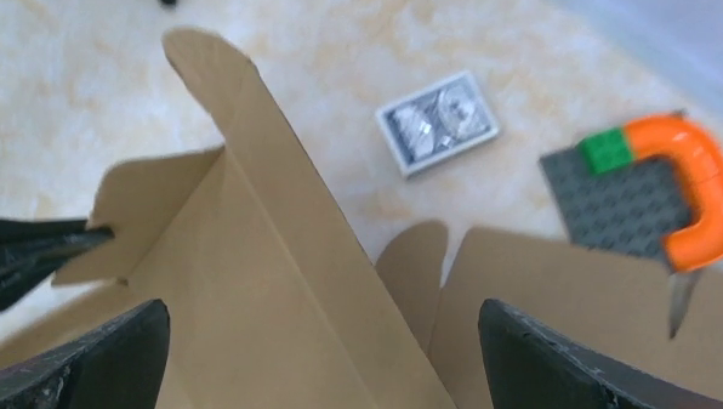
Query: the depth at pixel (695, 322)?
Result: about 416 mm
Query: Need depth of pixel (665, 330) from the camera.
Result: about 415 mm
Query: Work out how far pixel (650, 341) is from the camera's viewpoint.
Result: about 415 mm
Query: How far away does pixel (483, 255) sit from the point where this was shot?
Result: about 448 mm
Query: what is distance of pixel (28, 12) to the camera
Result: about 531 mm
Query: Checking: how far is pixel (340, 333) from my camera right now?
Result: about 238 mm
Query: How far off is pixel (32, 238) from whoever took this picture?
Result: about 252 mm
